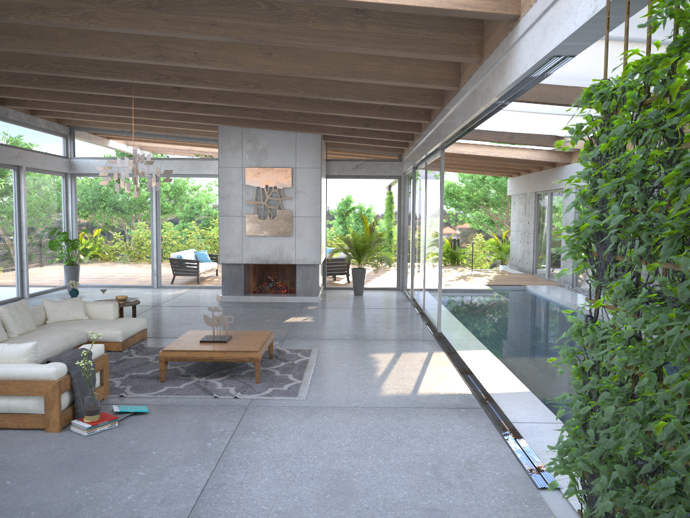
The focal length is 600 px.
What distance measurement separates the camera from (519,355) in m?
7.85

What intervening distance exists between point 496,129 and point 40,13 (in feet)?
27.3

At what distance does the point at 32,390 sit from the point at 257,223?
24.2 feet

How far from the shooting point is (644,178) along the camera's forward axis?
2308 mm

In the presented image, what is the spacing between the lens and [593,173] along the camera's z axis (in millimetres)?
2747

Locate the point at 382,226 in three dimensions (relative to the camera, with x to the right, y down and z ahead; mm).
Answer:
(879, -768, 14038)

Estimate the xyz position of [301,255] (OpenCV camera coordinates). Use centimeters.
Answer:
(-87, -7, 1195)

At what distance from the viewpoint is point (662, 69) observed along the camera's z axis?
197 cm

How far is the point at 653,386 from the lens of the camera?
7.33 feet

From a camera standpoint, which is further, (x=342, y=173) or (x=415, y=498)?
(x=342, y=173)

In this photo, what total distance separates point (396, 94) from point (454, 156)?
9.03 m

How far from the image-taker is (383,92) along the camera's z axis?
25.1 feet

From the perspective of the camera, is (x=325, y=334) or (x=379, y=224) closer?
(x=325, y=334)

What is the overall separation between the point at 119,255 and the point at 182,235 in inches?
62.5

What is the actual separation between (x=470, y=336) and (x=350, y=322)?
81.6 inches

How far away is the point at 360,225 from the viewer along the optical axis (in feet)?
46.1

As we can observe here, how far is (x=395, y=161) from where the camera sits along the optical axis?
13.9m

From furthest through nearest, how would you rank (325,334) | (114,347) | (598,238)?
(325,334)
(114,347)
(598,238)

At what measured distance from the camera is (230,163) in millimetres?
11831

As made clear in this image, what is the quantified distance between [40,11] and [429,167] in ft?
21.0

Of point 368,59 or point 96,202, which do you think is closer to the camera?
point 368,59

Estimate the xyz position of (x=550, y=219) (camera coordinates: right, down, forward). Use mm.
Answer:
(5687, -1093, 16564)

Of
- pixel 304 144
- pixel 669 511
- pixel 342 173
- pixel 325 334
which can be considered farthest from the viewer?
pixel 342 173
